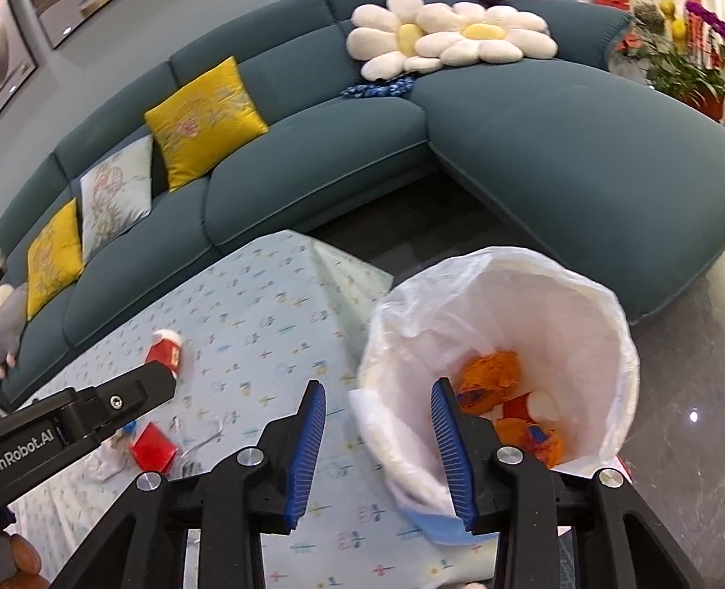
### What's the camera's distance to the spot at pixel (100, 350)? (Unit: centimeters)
I'd say 56.5 cm.

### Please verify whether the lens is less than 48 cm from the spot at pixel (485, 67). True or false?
False

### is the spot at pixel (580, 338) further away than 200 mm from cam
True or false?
True

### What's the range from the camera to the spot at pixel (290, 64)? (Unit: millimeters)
It's roughly 1159 mm from the lens.

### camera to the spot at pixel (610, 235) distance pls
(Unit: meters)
I'd say 0.423 m.

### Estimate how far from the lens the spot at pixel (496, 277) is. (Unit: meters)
0.345 m.

